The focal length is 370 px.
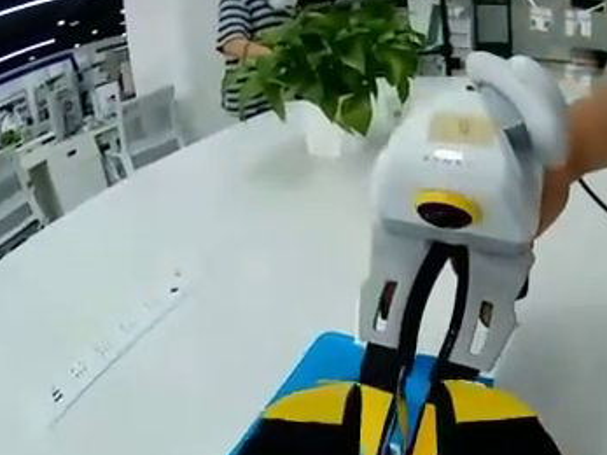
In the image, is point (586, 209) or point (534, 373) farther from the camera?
point (586, 209)

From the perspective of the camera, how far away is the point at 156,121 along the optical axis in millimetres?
2436

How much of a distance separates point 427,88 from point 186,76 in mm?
2238

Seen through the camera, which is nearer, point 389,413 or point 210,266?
point 389,413

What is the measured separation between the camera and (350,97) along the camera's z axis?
0.629 meters

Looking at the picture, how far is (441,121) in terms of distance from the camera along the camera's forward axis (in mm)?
128

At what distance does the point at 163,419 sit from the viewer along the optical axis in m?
0.270

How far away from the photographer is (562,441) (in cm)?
17.1

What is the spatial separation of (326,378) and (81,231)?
65.6cm

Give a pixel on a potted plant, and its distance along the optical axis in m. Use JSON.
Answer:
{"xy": [338, 58], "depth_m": 0.579}

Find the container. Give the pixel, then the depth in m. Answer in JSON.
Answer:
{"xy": [305, 378], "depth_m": 0.230}

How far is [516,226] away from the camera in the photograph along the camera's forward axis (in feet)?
0.427

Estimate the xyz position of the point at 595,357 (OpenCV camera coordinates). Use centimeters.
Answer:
(22.7, 11.1, 21.5)

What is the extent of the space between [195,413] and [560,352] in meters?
0.305

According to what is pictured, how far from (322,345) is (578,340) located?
213 mm

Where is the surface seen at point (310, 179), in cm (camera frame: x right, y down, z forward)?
(1.2, -8.7, 66.7)

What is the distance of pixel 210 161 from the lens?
2.949 ft

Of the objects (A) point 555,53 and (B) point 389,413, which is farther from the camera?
(A) point 555,53

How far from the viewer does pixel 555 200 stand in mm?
176
